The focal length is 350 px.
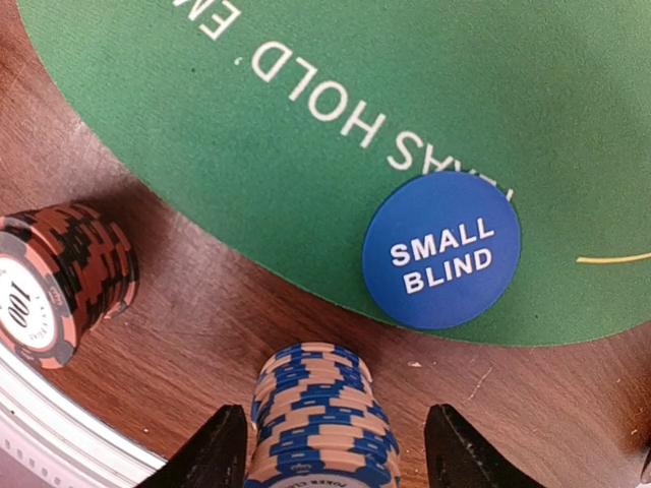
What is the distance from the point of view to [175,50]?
0.08 metres

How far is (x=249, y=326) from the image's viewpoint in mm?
107

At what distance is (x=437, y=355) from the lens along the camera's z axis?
113 millimetres

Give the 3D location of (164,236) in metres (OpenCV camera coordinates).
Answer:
(-0.050, -0.002, 0.096)

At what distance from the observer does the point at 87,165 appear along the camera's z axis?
8.7 centimetres

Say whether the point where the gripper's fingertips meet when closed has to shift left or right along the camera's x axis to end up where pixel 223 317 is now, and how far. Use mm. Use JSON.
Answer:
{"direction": "left", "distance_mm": 36}

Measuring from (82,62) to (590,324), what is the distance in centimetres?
20.4

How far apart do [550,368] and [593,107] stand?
0.10 meters

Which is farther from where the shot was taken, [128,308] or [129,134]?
[128,308]

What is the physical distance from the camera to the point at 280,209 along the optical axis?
9.2cm

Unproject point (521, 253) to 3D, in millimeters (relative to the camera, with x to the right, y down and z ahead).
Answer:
(61, 4, 99)

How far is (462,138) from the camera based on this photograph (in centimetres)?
8.7

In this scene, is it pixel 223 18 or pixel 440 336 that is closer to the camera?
pixel 223 18

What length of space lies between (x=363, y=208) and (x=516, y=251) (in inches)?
1.93

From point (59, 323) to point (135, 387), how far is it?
0.07 meters

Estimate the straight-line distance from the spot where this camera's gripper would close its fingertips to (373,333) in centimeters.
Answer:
3.2

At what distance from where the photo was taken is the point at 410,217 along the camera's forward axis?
0.09 meters

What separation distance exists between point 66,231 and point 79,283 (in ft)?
0.05

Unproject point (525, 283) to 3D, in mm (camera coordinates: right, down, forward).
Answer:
(65, 14, 102)

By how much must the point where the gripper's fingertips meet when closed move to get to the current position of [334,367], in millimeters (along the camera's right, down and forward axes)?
(-1, -17, 6)

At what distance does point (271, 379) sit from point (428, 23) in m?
0.11

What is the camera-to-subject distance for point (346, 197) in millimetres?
91

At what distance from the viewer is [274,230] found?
94mm

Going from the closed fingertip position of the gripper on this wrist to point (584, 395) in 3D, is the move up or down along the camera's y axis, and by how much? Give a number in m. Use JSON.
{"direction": "down", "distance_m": 0.023}

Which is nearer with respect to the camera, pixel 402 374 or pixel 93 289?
pixel 93 289
